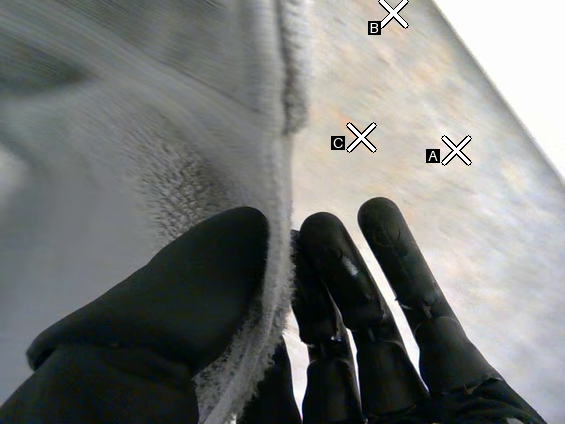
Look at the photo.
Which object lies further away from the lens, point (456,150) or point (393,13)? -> Point (456,150) is the farther one.
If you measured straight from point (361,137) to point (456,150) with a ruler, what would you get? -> It comes to 196 mm.
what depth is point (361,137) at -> 604 mm, roughly.
